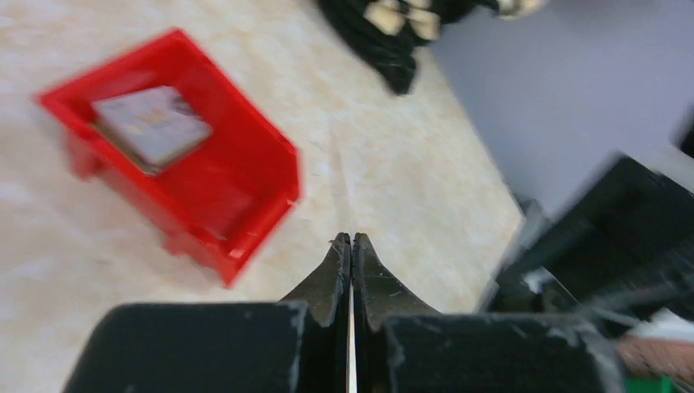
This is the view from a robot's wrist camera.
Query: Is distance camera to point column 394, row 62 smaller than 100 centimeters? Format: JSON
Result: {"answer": true}
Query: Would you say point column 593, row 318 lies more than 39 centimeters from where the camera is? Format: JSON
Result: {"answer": false}
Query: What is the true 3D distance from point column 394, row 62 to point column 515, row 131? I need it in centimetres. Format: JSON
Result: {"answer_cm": 33.9}
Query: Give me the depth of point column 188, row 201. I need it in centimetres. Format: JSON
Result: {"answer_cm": 32.0}
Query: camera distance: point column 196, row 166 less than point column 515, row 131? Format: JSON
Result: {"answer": true}
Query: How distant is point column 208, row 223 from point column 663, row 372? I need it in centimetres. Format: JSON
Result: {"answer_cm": 95.6}
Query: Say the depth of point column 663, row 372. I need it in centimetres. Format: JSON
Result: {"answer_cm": 74.0}
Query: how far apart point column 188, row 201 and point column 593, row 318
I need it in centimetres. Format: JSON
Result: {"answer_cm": 32.9}
